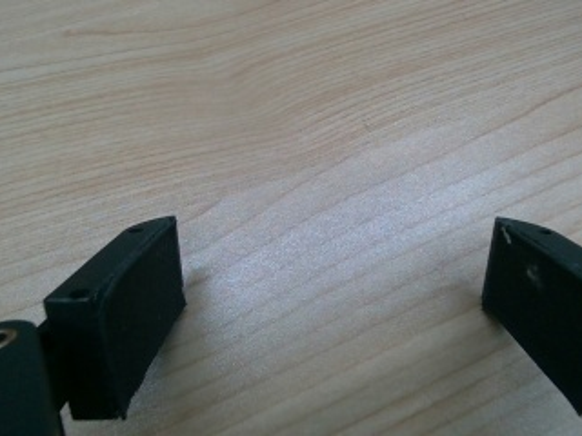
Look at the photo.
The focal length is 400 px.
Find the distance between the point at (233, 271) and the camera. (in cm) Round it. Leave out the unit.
11
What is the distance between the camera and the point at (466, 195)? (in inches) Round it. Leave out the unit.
5
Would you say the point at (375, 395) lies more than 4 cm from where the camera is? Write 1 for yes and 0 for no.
1
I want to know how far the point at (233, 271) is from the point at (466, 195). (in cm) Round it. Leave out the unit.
7
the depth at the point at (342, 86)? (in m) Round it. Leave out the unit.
0.14
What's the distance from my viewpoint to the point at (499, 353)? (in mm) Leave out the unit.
97
